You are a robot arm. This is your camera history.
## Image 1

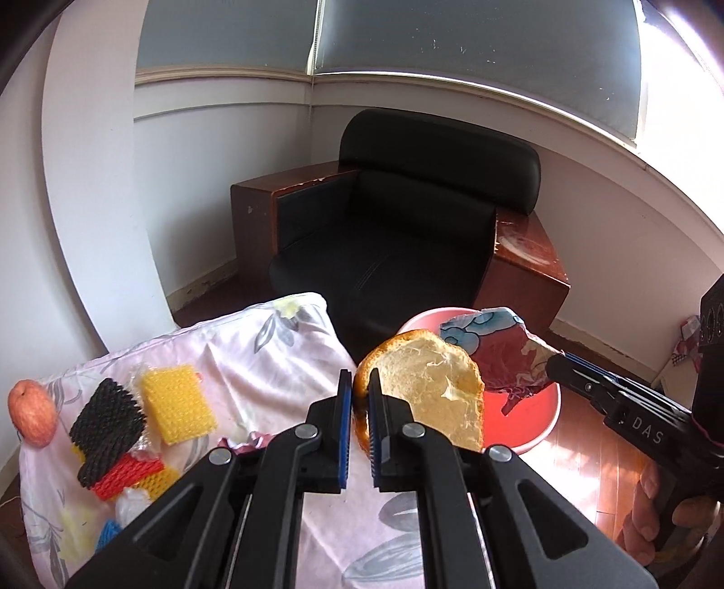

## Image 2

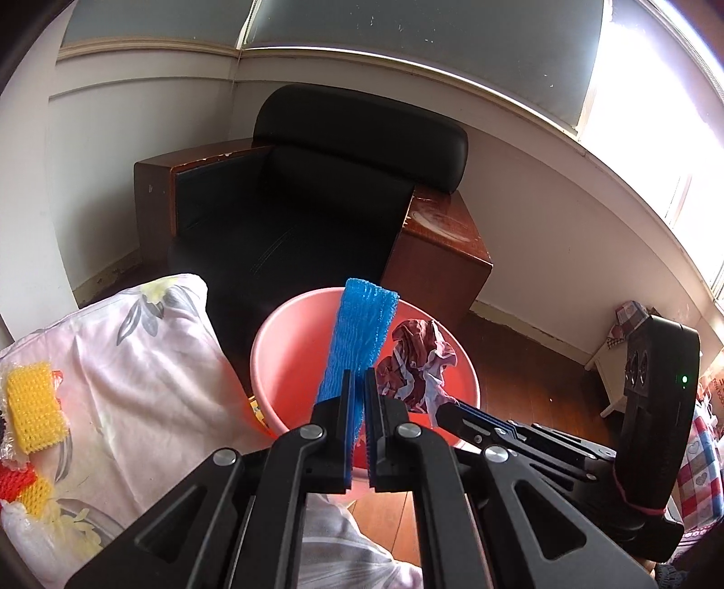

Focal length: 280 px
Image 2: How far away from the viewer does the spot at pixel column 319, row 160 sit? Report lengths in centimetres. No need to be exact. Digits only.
88
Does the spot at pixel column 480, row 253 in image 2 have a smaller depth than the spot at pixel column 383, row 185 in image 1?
Yes.
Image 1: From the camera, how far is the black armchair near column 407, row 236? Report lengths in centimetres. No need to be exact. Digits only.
98
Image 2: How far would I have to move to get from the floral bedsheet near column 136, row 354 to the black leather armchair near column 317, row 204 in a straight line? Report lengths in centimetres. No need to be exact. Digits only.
81
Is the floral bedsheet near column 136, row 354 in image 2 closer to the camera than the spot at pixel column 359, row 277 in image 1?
Yes.
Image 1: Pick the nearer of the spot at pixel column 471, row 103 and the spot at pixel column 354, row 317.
spot at pixel column 354, row 317
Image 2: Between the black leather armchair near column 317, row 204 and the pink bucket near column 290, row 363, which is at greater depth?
black leather armchair
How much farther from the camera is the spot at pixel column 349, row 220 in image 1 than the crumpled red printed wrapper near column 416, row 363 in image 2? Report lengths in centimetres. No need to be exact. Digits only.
82
